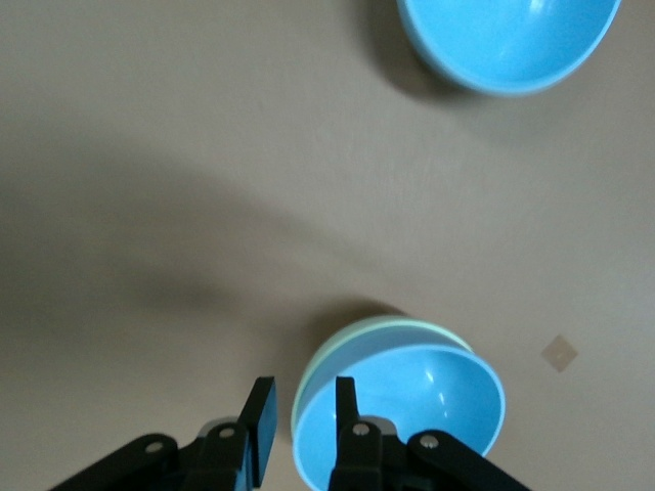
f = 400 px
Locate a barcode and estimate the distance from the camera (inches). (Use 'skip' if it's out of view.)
skip
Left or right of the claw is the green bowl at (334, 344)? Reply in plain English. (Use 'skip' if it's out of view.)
Going by the photo, right.
